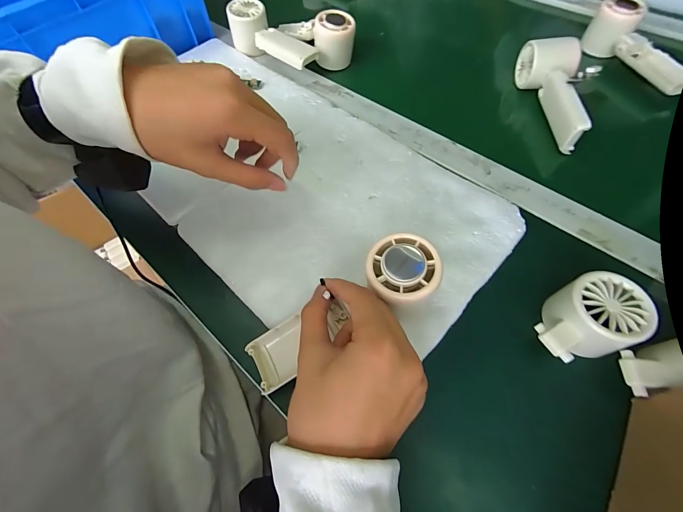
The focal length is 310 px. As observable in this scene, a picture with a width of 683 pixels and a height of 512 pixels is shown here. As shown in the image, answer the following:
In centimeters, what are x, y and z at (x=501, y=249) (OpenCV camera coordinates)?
(14.9, -0.6, 28.9)

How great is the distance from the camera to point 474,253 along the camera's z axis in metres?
0.29

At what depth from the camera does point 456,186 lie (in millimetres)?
334

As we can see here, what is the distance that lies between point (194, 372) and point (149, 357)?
5.1 centimetres

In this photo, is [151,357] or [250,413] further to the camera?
[250,413]

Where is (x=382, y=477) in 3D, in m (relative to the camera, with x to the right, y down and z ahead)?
(0.022, 0.120, 0.169)

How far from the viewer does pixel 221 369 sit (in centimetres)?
37.3

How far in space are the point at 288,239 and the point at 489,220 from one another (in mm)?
197

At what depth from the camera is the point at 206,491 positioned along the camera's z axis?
0.952 feet

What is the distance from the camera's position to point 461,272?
0.28 meters

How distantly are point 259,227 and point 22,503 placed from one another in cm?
23.8

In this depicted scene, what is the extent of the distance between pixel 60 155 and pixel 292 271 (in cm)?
22.0

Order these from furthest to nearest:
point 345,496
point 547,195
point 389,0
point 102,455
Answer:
point 389,0 → point 547,195 → point 102,455 → point 345,496

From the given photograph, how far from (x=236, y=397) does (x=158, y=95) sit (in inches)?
12.45

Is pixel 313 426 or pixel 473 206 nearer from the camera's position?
pixel 313 426

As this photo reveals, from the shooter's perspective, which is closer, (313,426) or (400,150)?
(313,426)

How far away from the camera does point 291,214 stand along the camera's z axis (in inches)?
12.74

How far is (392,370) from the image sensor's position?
6.96 inches

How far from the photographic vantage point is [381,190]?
1.087 ft

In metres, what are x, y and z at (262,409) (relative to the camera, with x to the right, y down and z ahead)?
(-0.097, 0.190, 0.385)

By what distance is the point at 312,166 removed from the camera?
0.35m

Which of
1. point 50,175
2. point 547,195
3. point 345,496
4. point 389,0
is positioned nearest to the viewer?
point 345,496
